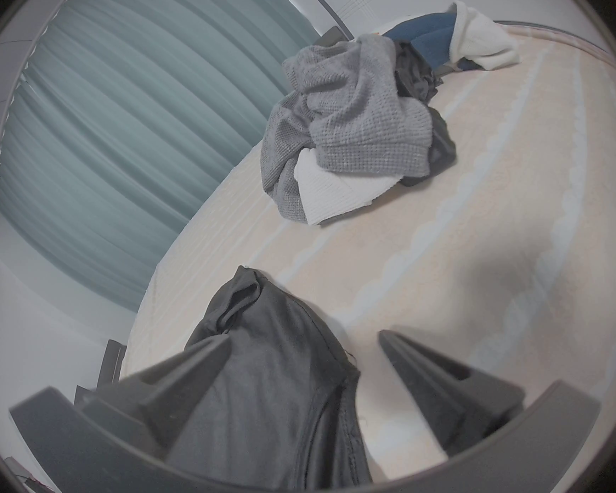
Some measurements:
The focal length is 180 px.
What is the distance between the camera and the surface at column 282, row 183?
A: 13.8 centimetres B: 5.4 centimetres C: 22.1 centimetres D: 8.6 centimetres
C
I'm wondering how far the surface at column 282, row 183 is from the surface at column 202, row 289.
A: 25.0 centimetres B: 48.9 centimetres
A
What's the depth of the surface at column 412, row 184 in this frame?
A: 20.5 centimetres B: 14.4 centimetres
B
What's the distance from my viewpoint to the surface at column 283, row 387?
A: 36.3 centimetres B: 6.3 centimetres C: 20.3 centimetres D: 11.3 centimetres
D
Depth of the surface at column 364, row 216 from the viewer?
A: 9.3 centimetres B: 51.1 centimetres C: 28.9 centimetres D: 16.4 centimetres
D
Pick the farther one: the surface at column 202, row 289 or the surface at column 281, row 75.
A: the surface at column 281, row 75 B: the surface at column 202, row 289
A
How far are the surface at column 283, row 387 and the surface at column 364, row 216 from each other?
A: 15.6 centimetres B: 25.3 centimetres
A
